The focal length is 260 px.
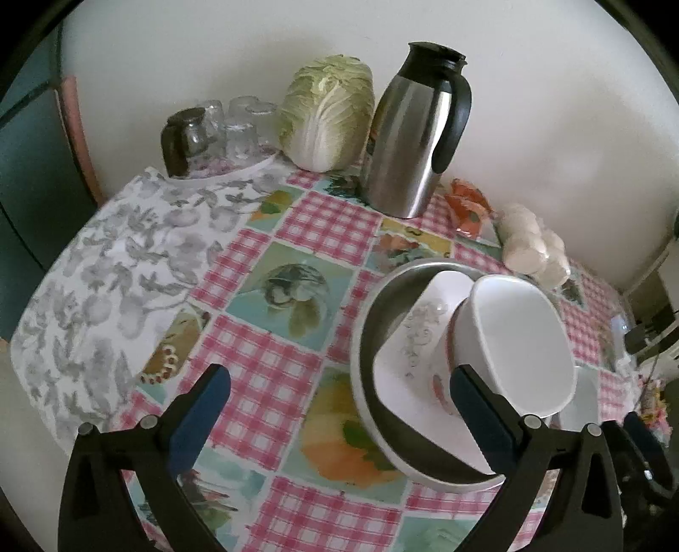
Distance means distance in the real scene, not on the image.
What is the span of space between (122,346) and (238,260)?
0.183 metres

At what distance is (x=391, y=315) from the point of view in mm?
233

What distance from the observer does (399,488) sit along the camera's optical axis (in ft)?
0.617

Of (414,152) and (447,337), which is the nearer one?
(447,337)

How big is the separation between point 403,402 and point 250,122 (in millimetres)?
466

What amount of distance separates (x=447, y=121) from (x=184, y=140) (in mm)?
431

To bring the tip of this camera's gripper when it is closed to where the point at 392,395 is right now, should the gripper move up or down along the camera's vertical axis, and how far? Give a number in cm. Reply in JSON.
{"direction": "down", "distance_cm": 4.5}

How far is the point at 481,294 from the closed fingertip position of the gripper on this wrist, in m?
0.105

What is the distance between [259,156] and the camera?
418mm

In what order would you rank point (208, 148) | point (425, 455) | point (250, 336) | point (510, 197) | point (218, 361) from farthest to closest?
point (510, 197) → point (208, 148) → point (250, 336) → point (218, 361) → point (425, 455)

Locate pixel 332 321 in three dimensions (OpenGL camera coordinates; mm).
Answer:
(-7, -32, -280)

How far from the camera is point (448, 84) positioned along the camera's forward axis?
225mm

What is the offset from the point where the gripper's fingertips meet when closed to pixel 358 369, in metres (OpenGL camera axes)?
(0.015, -0.024, -0.059)

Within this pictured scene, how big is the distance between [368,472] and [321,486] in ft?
0.150

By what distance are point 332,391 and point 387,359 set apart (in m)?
0.071

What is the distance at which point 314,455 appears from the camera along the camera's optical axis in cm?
20.1

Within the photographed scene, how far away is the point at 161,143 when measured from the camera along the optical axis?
312 mm

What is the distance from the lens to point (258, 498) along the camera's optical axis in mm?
168

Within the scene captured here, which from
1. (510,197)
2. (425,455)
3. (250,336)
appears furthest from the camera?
(510,197)

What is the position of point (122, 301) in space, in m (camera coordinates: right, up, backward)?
(-0.276, -0.012, -0.247)

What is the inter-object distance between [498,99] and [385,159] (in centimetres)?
29.5

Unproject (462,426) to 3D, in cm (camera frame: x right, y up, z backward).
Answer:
(10.5, -11.3, -18.1)

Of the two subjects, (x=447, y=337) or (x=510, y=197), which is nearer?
(x=447, y=337)

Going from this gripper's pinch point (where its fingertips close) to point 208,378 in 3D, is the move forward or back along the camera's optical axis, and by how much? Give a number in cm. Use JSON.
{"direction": "back", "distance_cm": 4.1}

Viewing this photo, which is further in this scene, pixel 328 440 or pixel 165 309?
pixel 165 309

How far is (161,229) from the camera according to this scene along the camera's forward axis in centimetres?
31.7

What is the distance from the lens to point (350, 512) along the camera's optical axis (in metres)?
0.170
